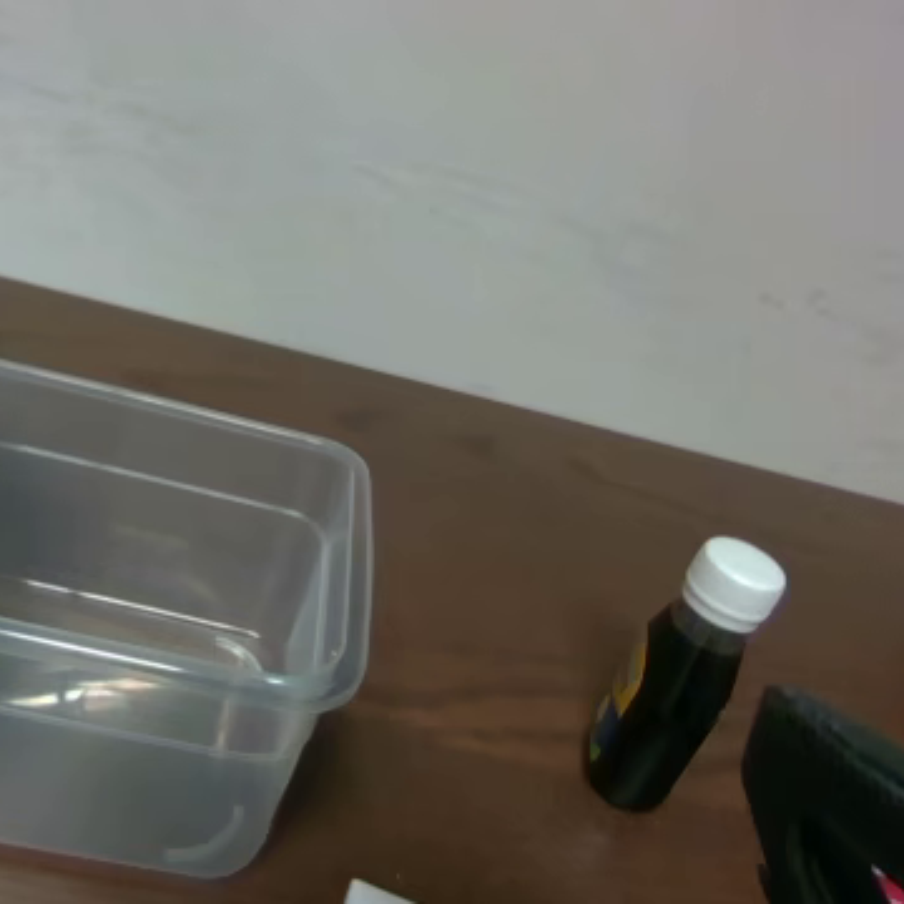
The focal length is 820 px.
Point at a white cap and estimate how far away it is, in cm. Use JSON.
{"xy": [737, 576], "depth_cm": 27.8}
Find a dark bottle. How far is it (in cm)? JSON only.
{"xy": [659, 711], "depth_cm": 29.8}
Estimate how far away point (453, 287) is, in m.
0.584
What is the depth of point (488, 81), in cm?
51.8
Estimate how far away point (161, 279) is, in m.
0.591
